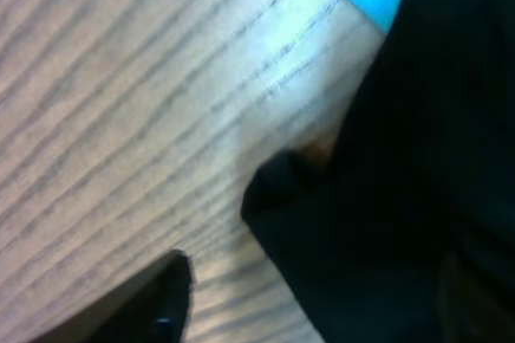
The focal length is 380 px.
Query: From the tips of the fingers, how far is it to the black fabric at [513, 166]?
1. 2.3 in 2. 1.3 in 3. 4.0 in
Result: 1. 2.3 in
